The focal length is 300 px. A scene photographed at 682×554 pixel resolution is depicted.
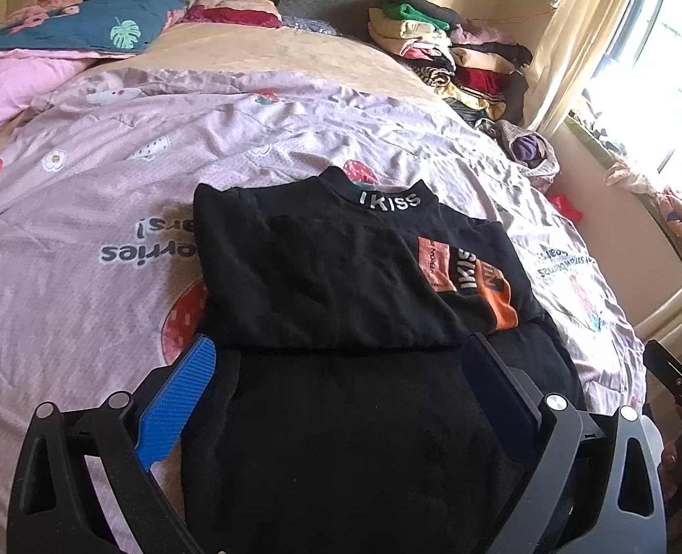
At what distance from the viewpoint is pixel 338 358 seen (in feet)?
0.754

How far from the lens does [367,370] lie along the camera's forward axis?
0.231 m

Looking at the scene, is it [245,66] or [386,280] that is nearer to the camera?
[386,280]

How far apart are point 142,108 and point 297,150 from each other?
26.9 cm

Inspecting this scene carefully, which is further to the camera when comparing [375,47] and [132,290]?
[375,47]

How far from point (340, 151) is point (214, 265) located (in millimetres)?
279

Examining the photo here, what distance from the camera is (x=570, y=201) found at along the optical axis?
4.682 feet

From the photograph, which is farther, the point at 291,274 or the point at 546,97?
the point at 546,97

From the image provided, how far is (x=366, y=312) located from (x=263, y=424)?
4.65 inches

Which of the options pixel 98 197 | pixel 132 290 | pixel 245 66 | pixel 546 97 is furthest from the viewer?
pixel 546 97

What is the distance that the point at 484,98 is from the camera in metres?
1.471

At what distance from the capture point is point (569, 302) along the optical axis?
0.394 m

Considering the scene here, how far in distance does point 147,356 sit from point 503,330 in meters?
0.344

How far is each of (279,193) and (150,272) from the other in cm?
15.8

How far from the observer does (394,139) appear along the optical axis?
1.763 ft

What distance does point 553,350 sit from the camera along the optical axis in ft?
0.997

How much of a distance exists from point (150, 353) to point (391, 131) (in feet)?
1.842

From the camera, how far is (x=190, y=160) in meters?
0.314

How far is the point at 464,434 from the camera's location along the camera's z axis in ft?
0.686

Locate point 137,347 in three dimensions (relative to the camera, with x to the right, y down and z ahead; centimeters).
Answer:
(-14.9, 5.5, 18.4)

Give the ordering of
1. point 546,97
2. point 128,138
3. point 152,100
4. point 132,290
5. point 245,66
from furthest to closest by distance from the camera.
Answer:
point 546,97 → point 245,66 → point 152,100 → point 128,138 → point 132,290

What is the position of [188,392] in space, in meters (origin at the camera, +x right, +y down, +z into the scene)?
(-0.051, 0.040, 0.089)

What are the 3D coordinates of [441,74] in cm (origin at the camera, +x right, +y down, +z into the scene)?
(54.9, -107.3, 130.6)
